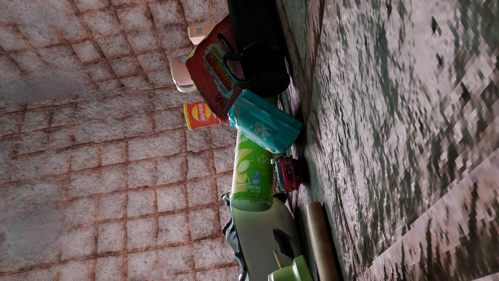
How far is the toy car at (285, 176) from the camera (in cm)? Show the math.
Edge pixels: (283, 155), (291, 192)
Real size across the line of sight ~ 5.5 cm
Size in the image = sqrt((291 - 283)**2 + (192 - 155)**2) = 38 px
Focal length ~ 360 px
Depth = focal length * real size / size in the image = 360 * 5.5 / 38 = 52.1 cm
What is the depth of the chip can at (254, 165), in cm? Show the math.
Edge pixels: (248, 138), (238, 209)
Real size across the line of sight ~ 12.5 cm
Size in the image = sqrt((248 - 238)**2 + (209 - 138)**2) = 72 px
Depth = focal length * real size / size in the image = 360 * 12.5 / 72 = 62.5 cm
